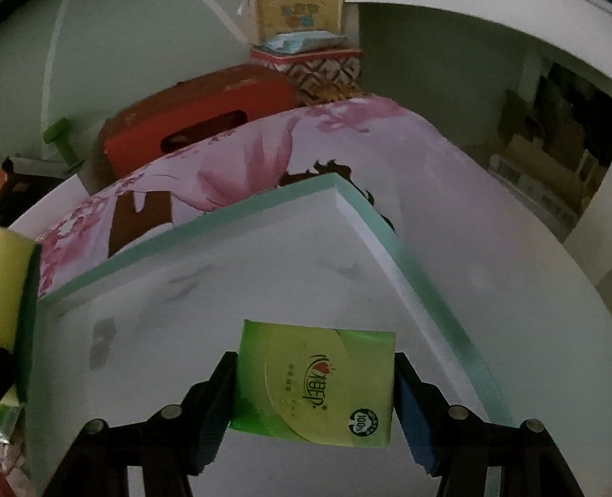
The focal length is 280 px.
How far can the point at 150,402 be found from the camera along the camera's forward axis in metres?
0.139

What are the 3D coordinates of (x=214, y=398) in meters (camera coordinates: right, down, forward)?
(-0.031, 0.050, 0.082)

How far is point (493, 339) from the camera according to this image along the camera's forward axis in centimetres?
14.9

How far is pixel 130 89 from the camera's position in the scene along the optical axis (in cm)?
49.6

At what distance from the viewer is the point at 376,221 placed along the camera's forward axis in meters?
0.188

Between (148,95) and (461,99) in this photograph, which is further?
(461,99)

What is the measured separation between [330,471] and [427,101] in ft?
3.874

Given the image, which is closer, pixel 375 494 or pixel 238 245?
pixel 375 494

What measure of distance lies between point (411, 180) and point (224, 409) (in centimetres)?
24.7

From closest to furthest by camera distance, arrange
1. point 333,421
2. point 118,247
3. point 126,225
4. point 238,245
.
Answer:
point 333,421, point 238,245, point 118,247, point 126,225

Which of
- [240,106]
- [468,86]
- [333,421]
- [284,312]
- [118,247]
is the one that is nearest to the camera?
[333,421]

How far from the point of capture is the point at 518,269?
0.183 metres

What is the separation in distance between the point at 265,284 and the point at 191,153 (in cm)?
24.5

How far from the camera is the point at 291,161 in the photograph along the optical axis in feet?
0.949

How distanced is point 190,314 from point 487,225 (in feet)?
0.833

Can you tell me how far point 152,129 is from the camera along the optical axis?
38.3 cm

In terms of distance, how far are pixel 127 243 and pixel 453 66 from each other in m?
1.236

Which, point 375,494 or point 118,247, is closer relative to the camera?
point 375,494

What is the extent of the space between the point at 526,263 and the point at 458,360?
13.0 cm

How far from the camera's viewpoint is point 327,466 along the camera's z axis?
4.43 inches

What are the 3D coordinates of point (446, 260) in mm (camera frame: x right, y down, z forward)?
(105, 7, 192)

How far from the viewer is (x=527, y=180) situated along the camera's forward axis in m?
0.355

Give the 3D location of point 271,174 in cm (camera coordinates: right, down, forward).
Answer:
(-3.5, -7.6, 27.9)
